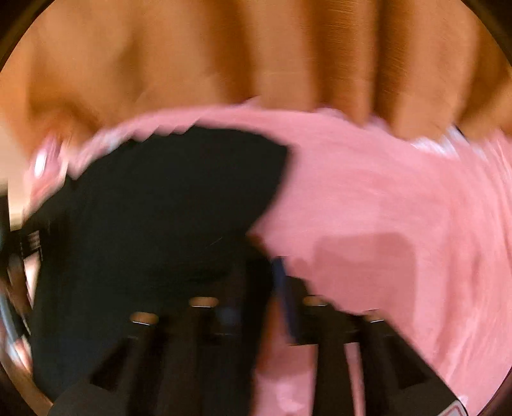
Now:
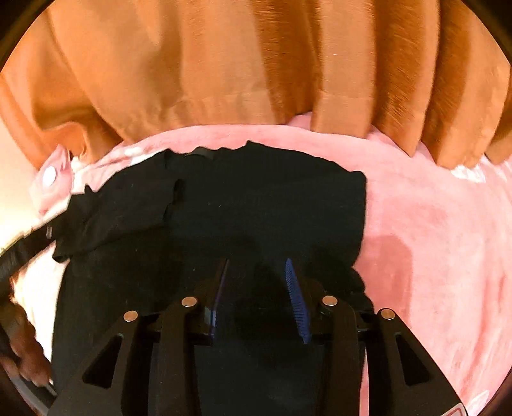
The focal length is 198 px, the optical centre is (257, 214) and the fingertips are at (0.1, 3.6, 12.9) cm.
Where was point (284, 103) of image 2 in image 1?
[233, 85]
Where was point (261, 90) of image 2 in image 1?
[209, 76]
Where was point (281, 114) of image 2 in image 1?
[232, 95]
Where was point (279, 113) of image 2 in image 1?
[230, 94]
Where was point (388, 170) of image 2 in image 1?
[328, 142]
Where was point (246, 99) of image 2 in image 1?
[197, 84]
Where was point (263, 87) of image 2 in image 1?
[211, 74]
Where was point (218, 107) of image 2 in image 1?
[176, 93]
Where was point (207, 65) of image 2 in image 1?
[164, 59]
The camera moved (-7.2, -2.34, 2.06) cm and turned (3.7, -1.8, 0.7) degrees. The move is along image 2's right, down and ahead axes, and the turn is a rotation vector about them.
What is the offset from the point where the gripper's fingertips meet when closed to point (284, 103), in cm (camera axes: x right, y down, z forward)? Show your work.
Same point in image 1: (233, 85)
Lens distortion: too large to triangulate
Depth by eye ≈ 26.4 cm
Right of the camera ≈ 4.0 cm
Down from the camera ≈ -16.8 cm
From the fingertips = (right, down, depth) − fingertips = (4.0, -16.8, 26.4) − (0.1, 3.6, 12.9) = (3.9, -20.4, 13.5) cm
If I closed now, would that point be between the fingertips? no
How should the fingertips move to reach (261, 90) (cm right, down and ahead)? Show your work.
Same point in image 1: (209, 76)
Lens distortion: too large to triangulate
Depth by eye ≈ 23.3 cm
Right of the camera ≈ 0.5 cm
Down from the camera ≈ -17.1 cm
From the fingertips = (right, down, depth) − fingertips = (0.5, -17.1, 23.3) − (0.1, 3.6, 12.9) = (0.4, -20.7, 10.4) cm
If I closed now, would that point be between the fingertips? no
